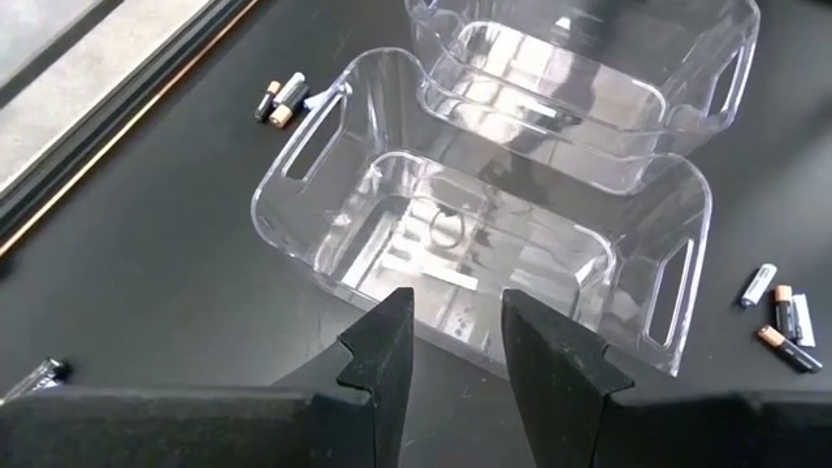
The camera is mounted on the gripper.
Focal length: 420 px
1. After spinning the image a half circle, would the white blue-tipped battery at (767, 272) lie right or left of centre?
left
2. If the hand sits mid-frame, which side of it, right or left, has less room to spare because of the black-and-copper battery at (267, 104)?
left
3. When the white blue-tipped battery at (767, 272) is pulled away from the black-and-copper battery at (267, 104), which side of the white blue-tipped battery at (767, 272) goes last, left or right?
left
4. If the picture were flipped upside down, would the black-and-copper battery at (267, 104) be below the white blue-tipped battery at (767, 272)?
yes
